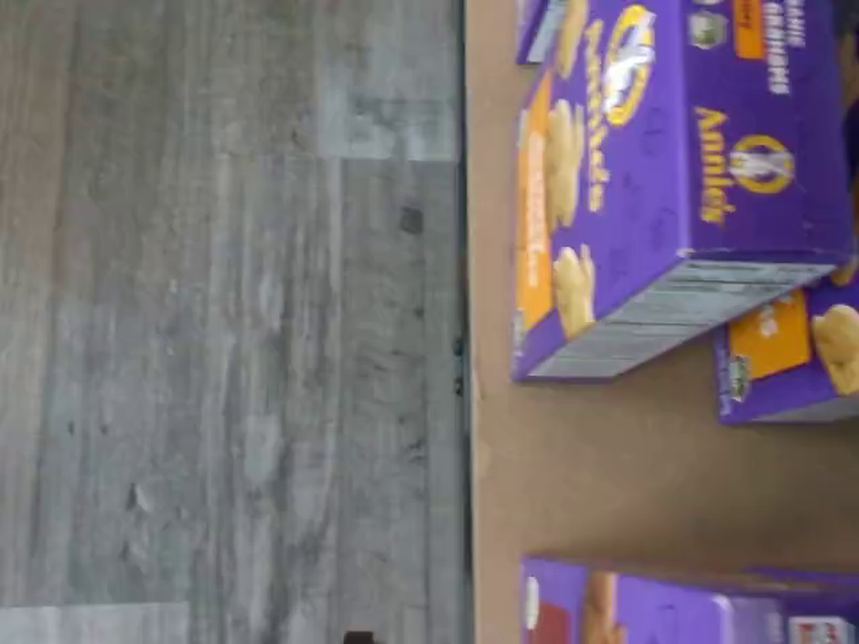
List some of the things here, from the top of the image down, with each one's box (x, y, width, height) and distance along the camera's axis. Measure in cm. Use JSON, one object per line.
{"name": "purple cracker box", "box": [513, 0, 339, 380], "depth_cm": 20.7}
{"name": "purple cracker box", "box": [715, 16, 144, 408], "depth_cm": 33.4}
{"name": "purple cracker box", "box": [521, 558, 338, 86], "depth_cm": 30.1}

